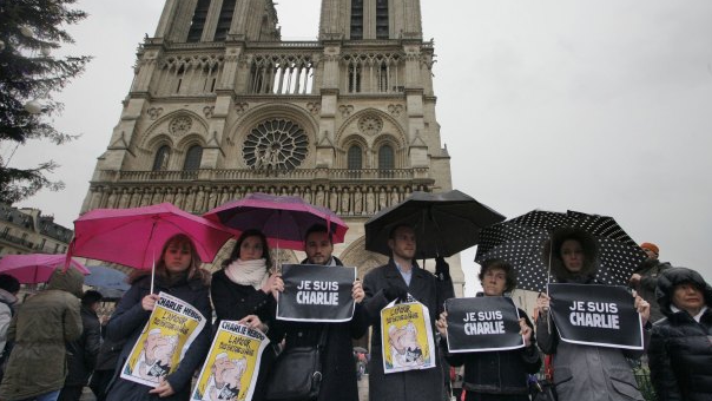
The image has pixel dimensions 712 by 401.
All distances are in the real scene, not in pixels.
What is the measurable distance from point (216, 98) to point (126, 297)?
19007 mm

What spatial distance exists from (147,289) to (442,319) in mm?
2328

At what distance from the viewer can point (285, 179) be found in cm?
1666

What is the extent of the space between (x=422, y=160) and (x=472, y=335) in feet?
47.9

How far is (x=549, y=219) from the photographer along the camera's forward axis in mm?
2891

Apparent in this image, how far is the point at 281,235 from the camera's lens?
400cm

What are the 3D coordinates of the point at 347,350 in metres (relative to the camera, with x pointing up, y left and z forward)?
(-1.13, 0.07, 2.69)

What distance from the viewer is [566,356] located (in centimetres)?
256

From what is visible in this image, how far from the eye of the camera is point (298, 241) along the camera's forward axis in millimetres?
4007

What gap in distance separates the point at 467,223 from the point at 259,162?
16.5m

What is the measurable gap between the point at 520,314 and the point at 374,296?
1.18 metres

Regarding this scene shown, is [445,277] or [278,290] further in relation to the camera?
[445,277]

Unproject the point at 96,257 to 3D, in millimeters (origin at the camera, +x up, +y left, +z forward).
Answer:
(-522, 2377, 3282)

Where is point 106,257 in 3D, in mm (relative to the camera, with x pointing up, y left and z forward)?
(-539, 2352, 3386)

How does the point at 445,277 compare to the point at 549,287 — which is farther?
the point at 445,277

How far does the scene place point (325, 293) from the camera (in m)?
2.67

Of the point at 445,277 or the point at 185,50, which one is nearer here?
the point at 445,277

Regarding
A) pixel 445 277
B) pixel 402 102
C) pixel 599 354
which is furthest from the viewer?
pixel 402 102

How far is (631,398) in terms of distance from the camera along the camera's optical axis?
231cm

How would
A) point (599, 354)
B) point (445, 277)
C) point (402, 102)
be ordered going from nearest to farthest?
point (599, 354)
point (445, 277)
point (402, 102)

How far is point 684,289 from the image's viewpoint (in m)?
2.65

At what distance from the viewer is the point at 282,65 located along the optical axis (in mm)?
21621

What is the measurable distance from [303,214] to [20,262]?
15.1ft
